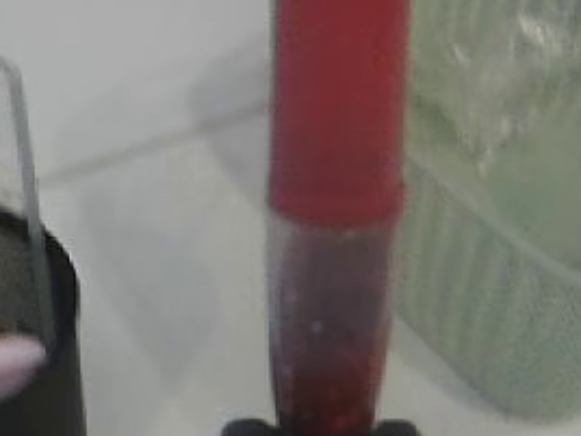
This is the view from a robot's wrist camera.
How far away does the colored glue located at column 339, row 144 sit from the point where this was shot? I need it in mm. 99 mm.
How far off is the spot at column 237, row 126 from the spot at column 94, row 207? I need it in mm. Estimated: 86 mm.
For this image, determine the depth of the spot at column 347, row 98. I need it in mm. Around 98 mm.
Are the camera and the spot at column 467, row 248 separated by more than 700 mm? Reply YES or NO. NO
